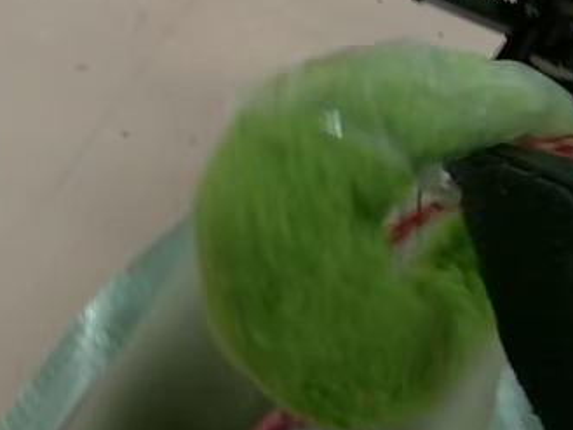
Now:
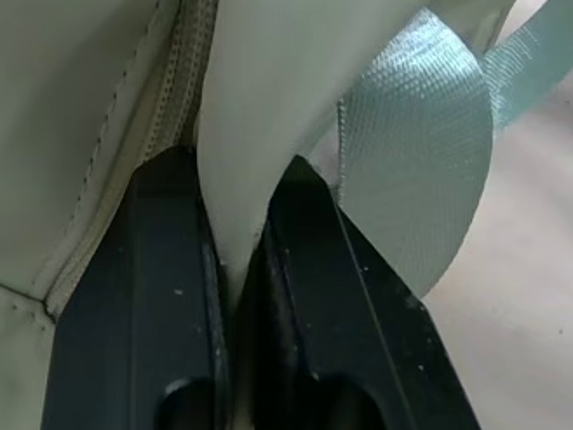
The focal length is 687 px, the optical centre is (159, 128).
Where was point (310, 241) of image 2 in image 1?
on the gripper
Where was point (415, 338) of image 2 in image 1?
on the gripper
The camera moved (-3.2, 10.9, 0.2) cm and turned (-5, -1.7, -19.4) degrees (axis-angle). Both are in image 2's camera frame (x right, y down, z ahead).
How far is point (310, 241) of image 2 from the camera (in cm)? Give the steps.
In image 1: it moves with the camera, so can't triangulate
Depth by eye ≈ 6.5 cm
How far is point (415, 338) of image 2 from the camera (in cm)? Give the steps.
In image 1: it moves with the camera, so can't triangulate
Depth by eye ≈ 6.1 cm
